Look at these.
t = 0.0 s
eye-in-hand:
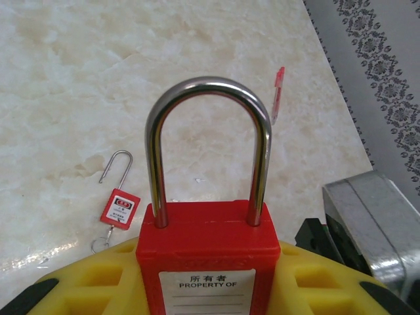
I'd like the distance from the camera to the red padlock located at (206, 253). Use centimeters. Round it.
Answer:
7
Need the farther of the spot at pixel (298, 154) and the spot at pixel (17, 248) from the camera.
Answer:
spot at pixel (298, 154)
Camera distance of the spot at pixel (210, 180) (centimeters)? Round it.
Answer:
42
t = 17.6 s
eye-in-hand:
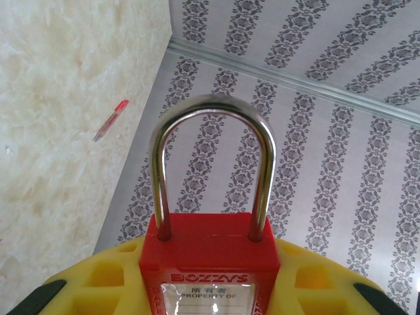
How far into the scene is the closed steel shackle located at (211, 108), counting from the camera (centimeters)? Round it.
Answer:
6
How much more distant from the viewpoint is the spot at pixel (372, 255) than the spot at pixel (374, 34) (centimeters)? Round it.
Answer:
17
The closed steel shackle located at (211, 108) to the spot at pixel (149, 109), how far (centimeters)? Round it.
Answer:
78
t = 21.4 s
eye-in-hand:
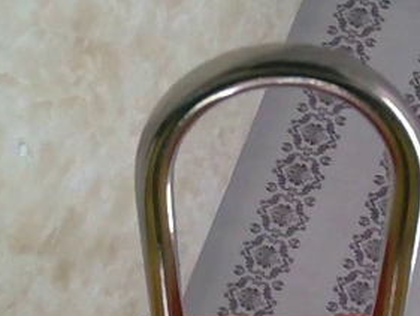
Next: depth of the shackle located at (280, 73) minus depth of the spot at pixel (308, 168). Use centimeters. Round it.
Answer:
-73
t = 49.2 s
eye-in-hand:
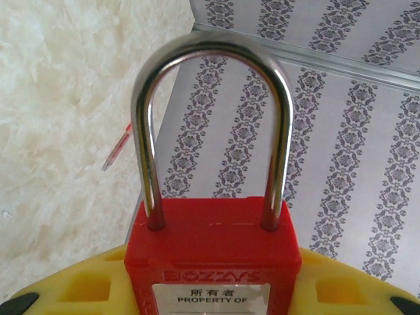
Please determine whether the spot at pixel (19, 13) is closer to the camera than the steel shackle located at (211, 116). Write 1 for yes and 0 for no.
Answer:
1
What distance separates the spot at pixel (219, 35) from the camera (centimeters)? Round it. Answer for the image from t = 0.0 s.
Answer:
51
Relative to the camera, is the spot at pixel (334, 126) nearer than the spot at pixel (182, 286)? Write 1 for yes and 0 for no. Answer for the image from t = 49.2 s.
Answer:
0
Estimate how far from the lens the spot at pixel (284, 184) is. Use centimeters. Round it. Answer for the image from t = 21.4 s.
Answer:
79
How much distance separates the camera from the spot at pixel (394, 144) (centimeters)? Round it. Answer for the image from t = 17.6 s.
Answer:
84
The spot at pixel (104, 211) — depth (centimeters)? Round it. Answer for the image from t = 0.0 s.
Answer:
33
